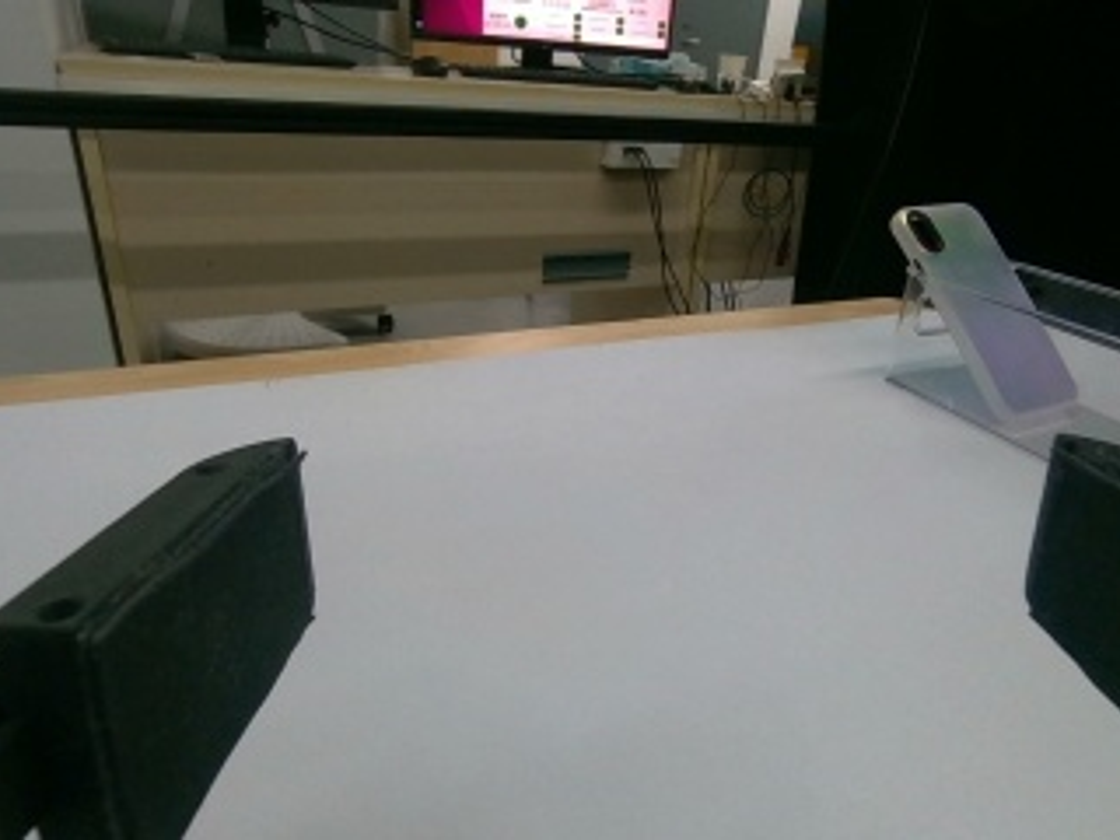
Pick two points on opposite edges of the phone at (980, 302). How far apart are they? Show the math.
True span ≈ 14.8 cm
Edge pixels: (927, 207), (1047, 420)
Span in the image = √((1047 − 927)² + (420 − 207)²) = 244 px
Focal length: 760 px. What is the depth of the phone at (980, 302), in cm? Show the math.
Depth = focal length × true span ÷ span in the image = 760 × 14.8 ÷ 244 = 46.1 cm
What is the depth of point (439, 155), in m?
1.394
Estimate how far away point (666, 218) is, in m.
1.657
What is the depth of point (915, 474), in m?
0.371
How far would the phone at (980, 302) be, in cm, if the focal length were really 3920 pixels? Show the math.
Depth = focal length × true span ÷ span in the image = 3920 × 14.8 ÷ 244 = 237.8 cm
